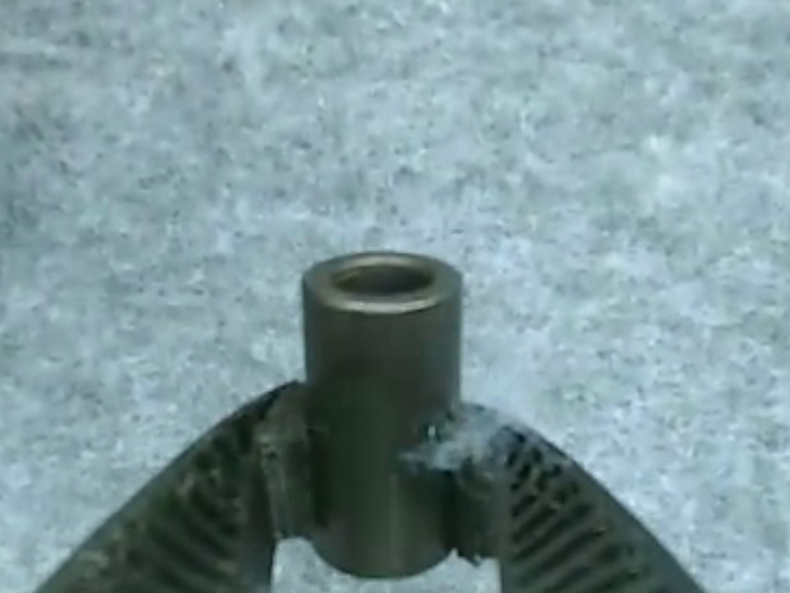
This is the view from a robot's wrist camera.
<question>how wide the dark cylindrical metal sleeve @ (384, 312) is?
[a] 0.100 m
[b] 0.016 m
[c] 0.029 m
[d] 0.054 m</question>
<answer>b</answer>
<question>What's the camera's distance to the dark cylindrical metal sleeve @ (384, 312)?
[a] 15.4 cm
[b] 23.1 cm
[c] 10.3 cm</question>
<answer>c</answer>
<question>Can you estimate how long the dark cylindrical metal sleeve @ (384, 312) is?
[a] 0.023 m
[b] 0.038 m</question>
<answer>b</answer>
